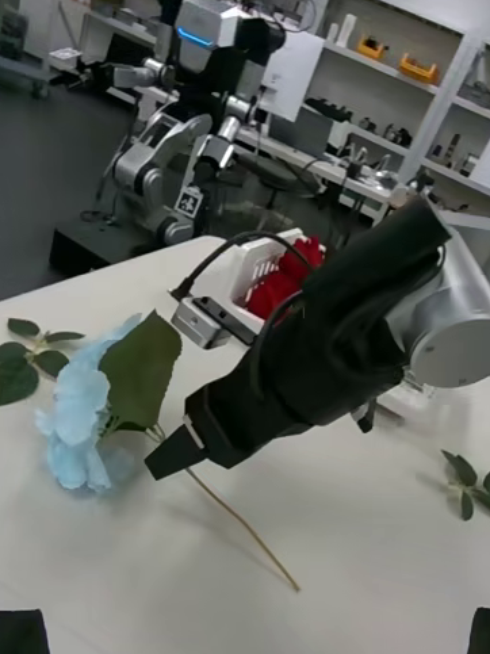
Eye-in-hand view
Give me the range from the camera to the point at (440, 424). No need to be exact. 0.79 metres.
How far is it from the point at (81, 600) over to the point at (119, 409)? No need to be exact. 0.15 metres.
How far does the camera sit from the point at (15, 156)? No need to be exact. 3.70 metres.
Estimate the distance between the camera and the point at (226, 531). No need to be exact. 0.47 metres.
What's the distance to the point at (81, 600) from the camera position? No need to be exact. 0.37 metres.
